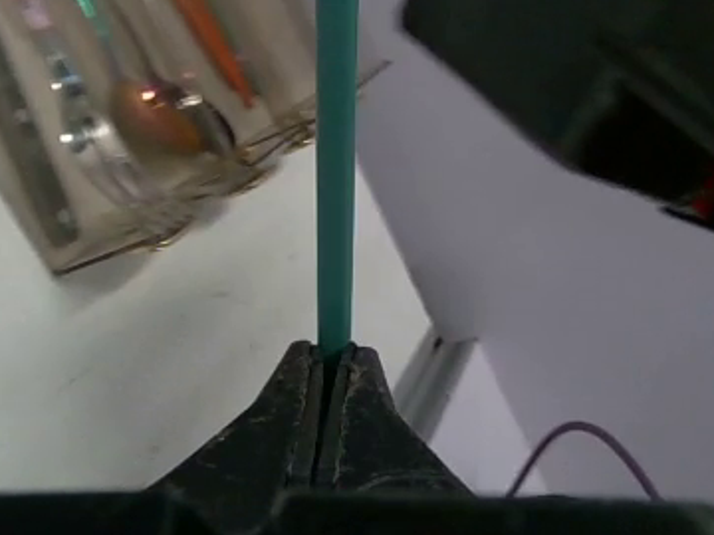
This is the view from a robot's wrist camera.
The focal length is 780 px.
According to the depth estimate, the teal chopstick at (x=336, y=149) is 13.3 cm from the camera.
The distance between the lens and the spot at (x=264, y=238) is 48.9 cm.
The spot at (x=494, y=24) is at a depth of 20.0 cm.
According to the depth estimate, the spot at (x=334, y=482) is 8.2 cm from the camera.
